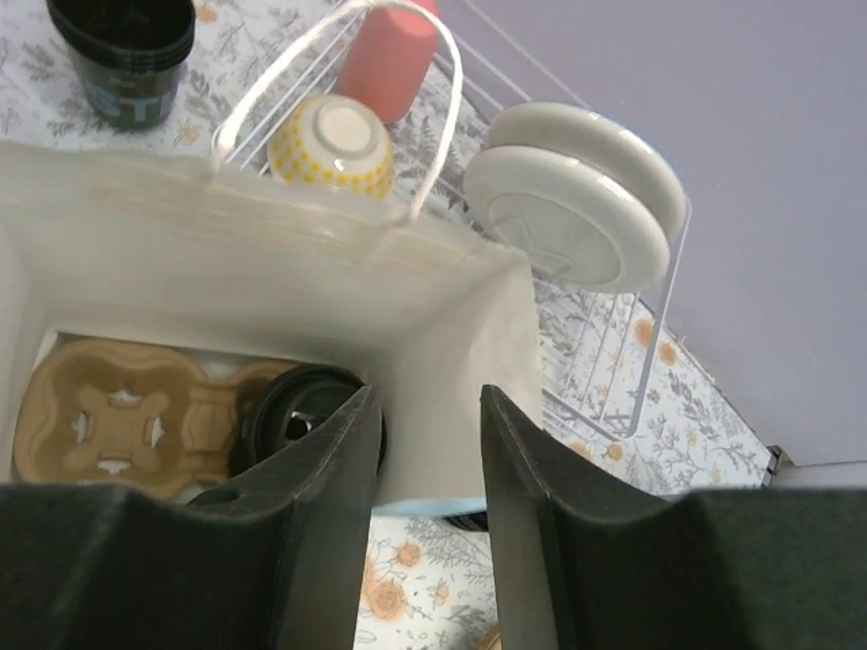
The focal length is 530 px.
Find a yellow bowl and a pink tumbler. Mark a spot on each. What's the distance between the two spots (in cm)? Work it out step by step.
Yellow bowl: pixel (332, 142), depth ~ 44.6 cm
Pink tumbler: pixel (393, 50), depth ~ 45.2 cm
Offset across the image ~ 9.6 cm
Depth offset = 45.2 - 44.6 = 0.6 cm
Total distance = sqrt(offset across the image**2 + depth offset**2) = sqrt(9.6**2 + 0.6**2) = 9.6 cm
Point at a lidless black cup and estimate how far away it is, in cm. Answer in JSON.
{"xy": [125, 67], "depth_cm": 35.6}
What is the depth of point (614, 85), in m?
0.548
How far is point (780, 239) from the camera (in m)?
0.550
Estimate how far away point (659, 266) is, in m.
0.443
